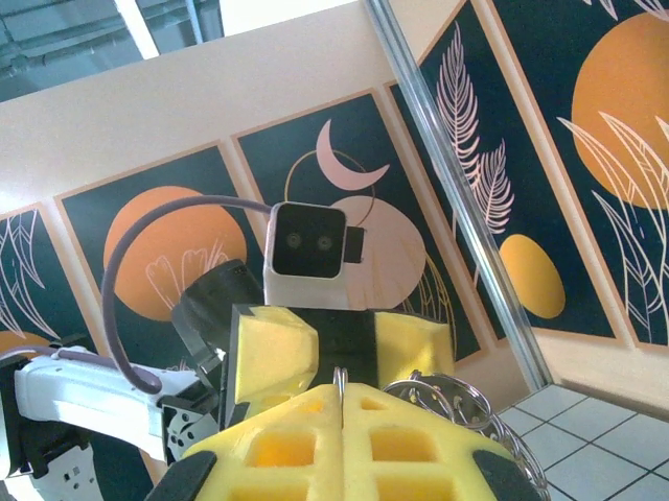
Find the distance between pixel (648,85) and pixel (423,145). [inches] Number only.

18.5

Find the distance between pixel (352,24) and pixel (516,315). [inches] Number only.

28.6

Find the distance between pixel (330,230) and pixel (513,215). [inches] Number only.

25.4

